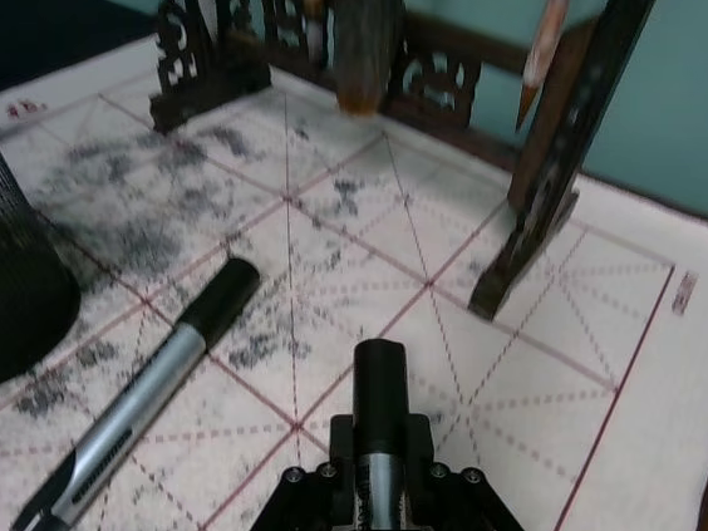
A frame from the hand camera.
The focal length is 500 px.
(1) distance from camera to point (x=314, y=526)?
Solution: approximately 4.7 inches
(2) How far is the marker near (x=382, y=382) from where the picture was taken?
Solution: approximately 6.1 inches
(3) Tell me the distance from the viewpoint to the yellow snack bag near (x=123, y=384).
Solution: not in frame
